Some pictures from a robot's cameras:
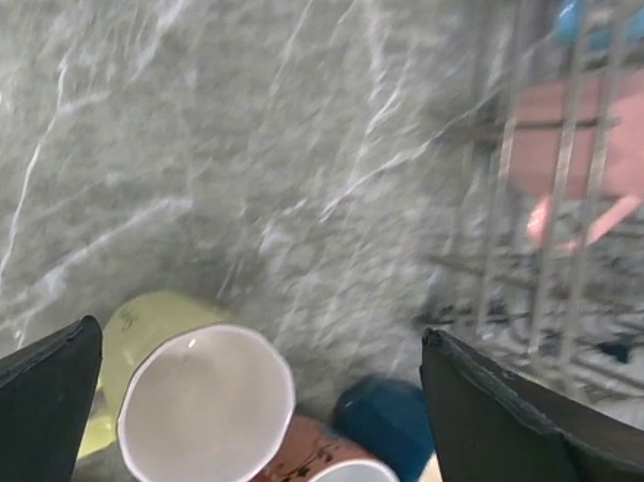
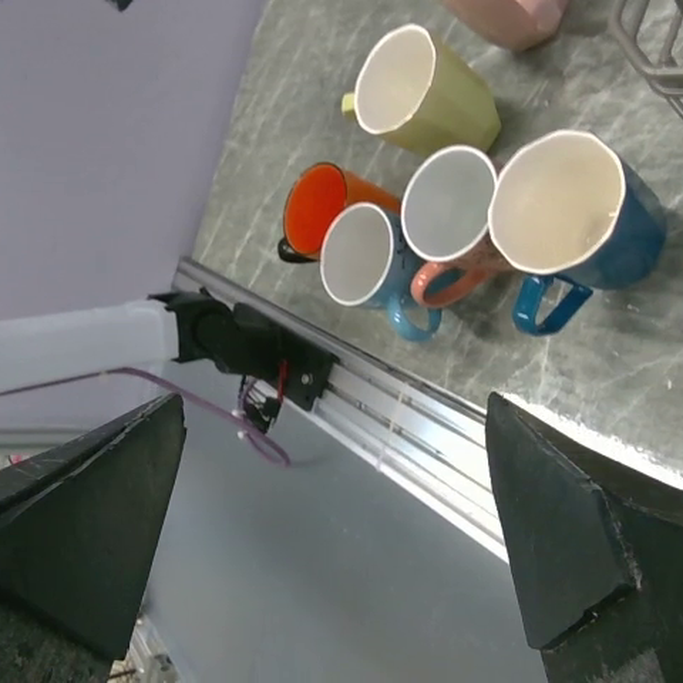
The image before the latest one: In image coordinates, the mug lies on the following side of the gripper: left.
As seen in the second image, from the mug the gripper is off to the left.
